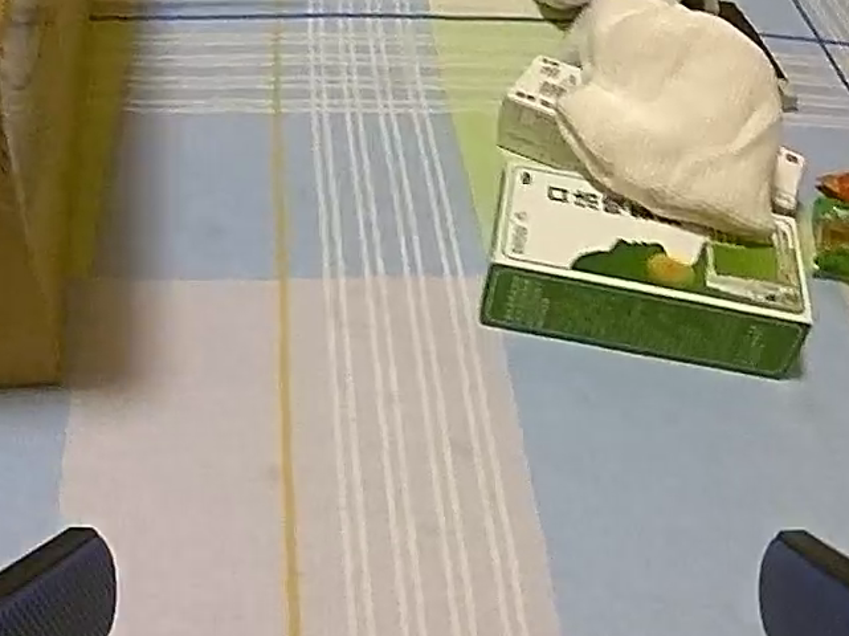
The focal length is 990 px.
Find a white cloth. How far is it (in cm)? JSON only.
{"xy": [676, 111], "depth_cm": 34.6}
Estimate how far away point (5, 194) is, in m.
0.243
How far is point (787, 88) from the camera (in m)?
0.471
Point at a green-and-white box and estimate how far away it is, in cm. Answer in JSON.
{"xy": [587, 266], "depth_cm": 33.3}
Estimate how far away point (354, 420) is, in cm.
31.7
